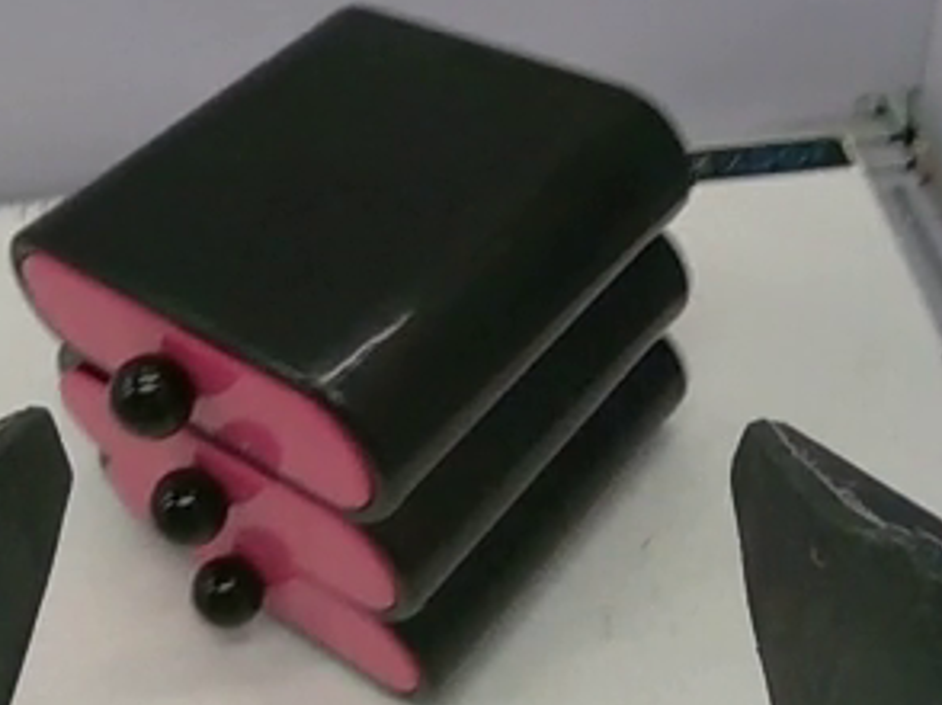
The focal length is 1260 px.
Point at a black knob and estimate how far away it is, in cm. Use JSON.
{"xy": [148, 392], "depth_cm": 43.5}
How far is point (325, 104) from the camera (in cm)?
50.7
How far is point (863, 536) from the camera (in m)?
0.106
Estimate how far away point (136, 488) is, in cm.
54.7
